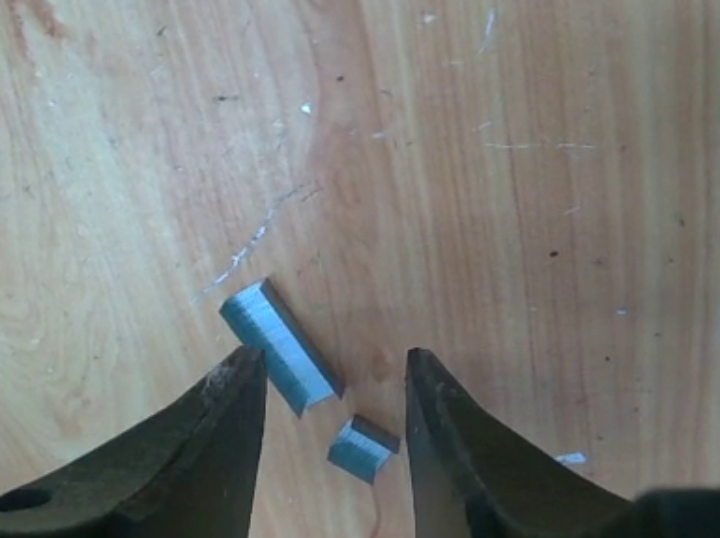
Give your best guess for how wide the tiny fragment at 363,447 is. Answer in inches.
0.6 in

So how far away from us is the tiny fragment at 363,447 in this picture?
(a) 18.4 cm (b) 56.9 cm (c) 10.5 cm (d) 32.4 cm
(a)

